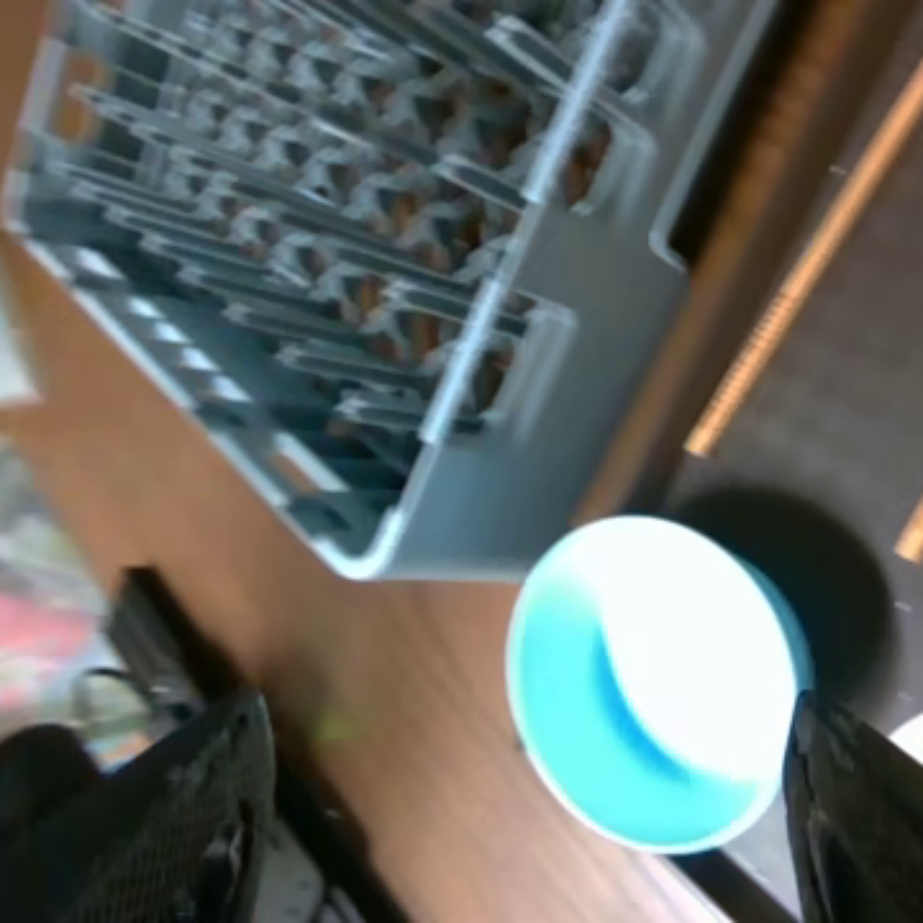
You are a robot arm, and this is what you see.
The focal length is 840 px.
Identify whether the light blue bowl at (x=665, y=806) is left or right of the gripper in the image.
right

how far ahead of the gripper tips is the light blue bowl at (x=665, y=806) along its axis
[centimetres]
16.0 centimetres

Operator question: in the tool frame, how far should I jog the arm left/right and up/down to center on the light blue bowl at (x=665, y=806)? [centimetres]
right by 5.5 centimetres, down by 17.9 centimetres

